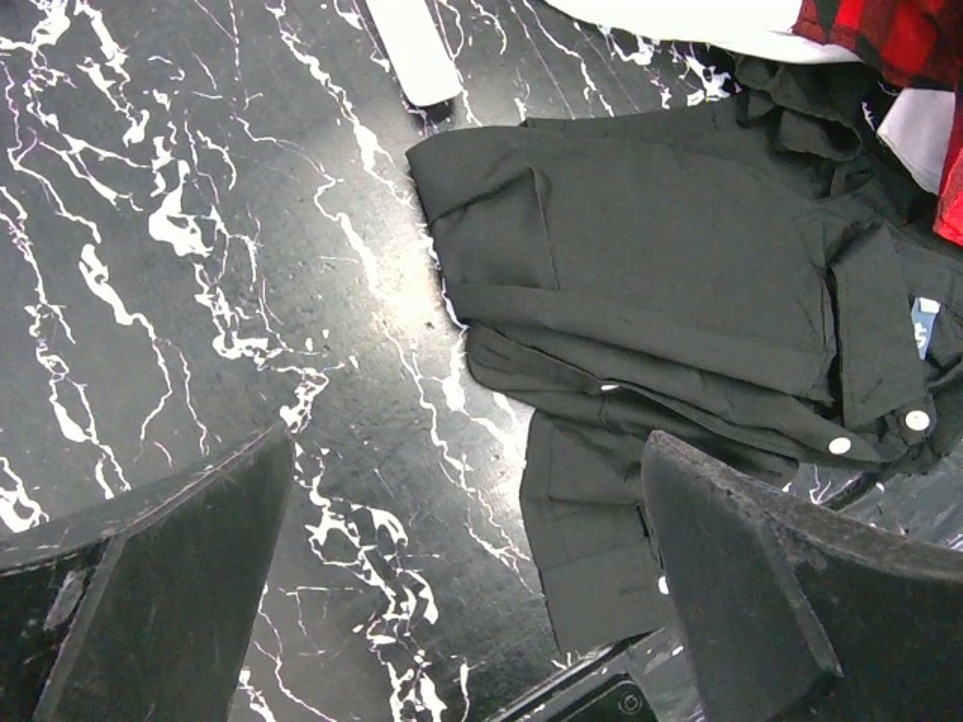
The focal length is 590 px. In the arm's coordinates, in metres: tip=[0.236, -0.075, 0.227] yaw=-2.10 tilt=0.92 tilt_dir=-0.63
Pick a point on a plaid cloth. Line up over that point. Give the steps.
Plaid cloth: at (911, 38)
Spot straight below the gripper: (422, 412)
Offset right in the image: about 0.287 m
Offset up in the image: about 0.225 m
Image right, in the arm's axes = (cos(yaw), sin(yaw)) = (cos(-2.10), sin(-2.10)) = (-0.505, -0.863)
Image up, in the arm's axes = (-sin(yaw), cos(yaw)) = (0.863, -0.505)
Move = offset right * image right + offset up * image up = 0.287 * (-0.505, -0.863) + 0.225 * (0.863, -0.505) = (0.049, -0.361) m
Goal = tip + move = (0.236, -0.075) + (0.049, -0.361) = (0.285, -0.436) m
Length of the move = sqrt(0.049^2 + (-0.361)^2) = 0.364 m
Already lined up (within 0.02 m)? 0.364 >= 0.02, so no
